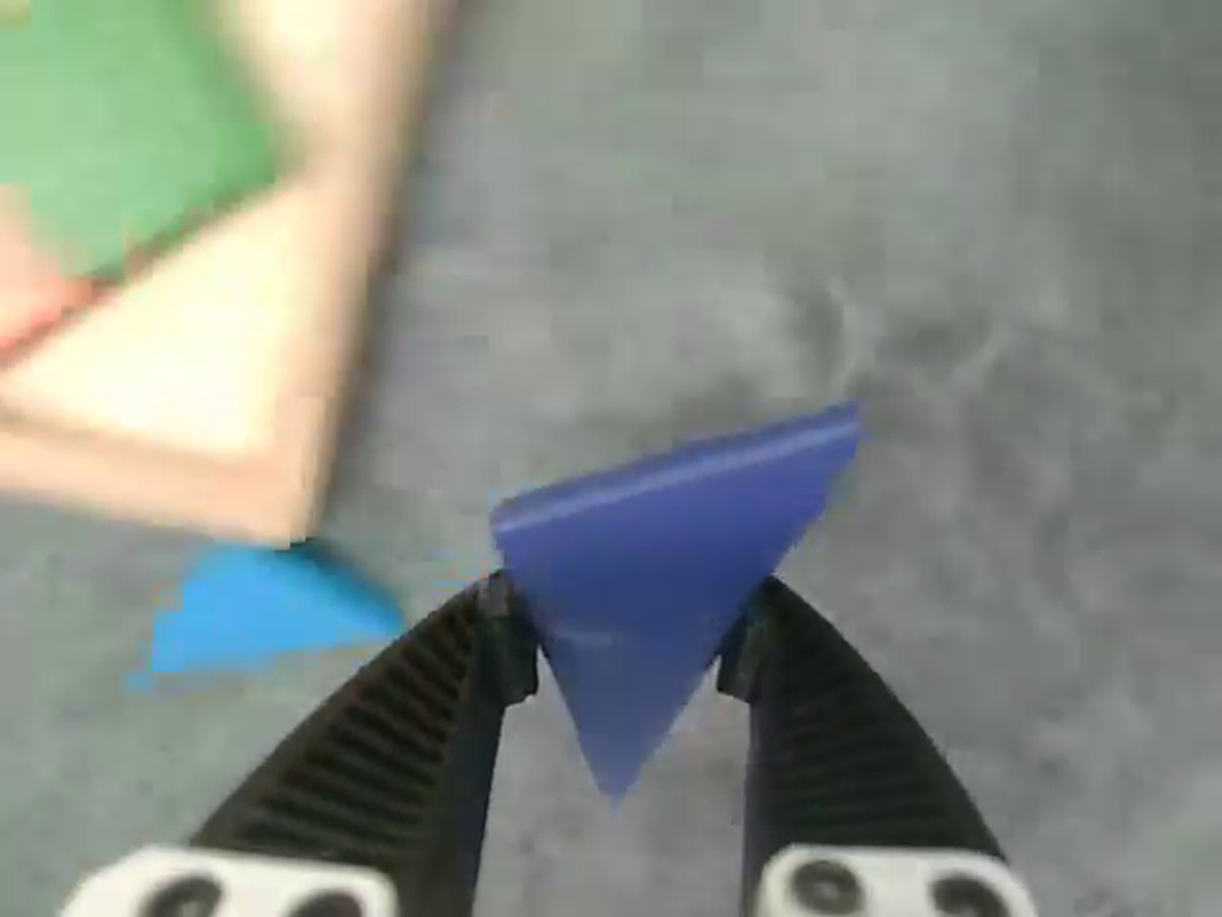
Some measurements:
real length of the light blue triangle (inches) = 1.6
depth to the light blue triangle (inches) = 6.1
